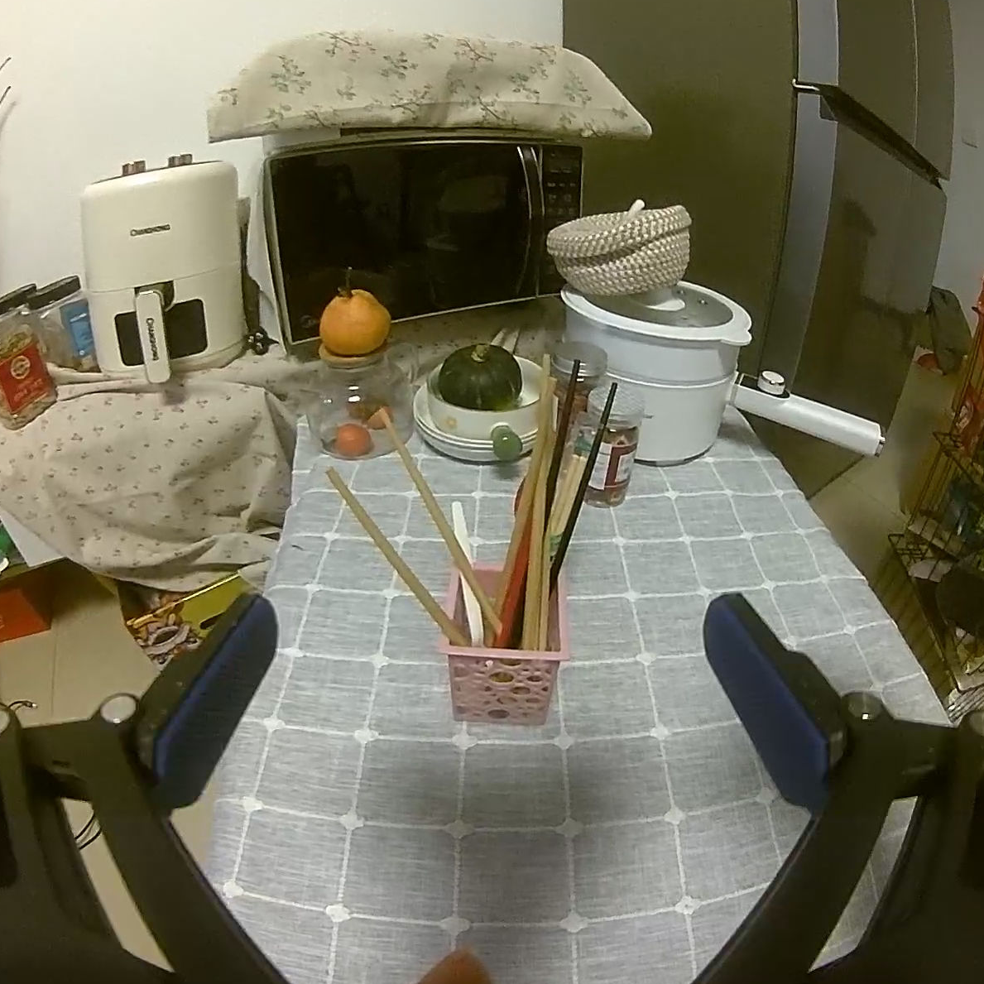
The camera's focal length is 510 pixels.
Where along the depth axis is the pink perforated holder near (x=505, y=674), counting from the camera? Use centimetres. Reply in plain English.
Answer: The pink perforated holder near (x=505, y=674) has a depth from the camera of 29.4 centimetres.
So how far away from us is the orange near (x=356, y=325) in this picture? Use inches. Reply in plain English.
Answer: From where the picture was taken, the orange near (x=356, y=325) is about 20.7 inches away.
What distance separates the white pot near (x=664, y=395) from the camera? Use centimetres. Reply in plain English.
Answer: The white pot near (x=664, y=395) appears at a camera distance of 53.4 centimetres.
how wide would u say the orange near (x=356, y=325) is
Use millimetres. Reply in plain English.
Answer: The orange near (x=356, y=325) measures 80 millimetres across.
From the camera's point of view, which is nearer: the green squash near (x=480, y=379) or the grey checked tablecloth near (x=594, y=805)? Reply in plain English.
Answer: Looking at the green squash near (x=480, y=379) and the grey checked tablecloth near (x=594, y=805), what sits nearer the lens is the grey checked tablecloth.
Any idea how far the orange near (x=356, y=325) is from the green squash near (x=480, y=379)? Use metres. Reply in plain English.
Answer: Going straight from the orange near (x=356, y=325) to the green squash near (x=480, y=379) covers 0.154 metres.
